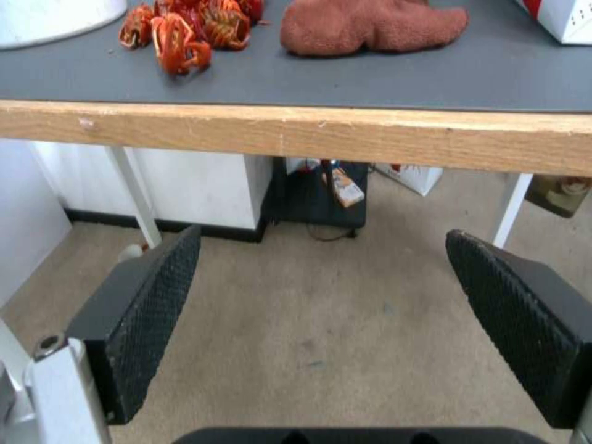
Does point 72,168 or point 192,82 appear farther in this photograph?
point 72,168

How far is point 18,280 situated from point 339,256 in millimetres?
1227

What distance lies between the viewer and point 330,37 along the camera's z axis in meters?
0.246

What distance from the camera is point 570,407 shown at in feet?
0.240

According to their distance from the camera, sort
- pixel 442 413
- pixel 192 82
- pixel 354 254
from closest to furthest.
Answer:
1. pixel 192 82
2. pixel 442 413
3. pixel 354 254

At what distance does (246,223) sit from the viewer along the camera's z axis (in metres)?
1.188

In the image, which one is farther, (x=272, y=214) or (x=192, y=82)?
(x=272, y=214)

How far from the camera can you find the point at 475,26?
0.275 metres

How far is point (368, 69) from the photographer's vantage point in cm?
23.1

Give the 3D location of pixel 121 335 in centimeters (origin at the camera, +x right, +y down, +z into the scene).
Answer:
(-4.4, 2.1, 7.5)

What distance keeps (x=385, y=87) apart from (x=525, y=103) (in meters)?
0.084

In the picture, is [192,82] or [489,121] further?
[192,82]

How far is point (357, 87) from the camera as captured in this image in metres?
0.213

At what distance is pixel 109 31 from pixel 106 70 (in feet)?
0.419

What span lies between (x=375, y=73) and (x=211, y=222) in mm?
1086

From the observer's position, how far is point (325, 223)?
3.844 feet

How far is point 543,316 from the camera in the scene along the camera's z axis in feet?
0.251

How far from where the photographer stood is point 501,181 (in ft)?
4.348

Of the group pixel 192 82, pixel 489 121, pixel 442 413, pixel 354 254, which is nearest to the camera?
pixel 489 121

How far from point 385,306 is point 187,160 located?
2.603 feet

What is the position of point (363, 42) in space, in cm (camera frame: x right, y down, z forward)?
(5.4, -11.2, 24.6)

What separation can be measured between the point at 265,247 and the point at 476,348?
2.502 ft

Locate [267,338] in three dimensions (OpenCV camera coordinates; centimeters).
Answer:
(-9.7, 27.7, 96.5)
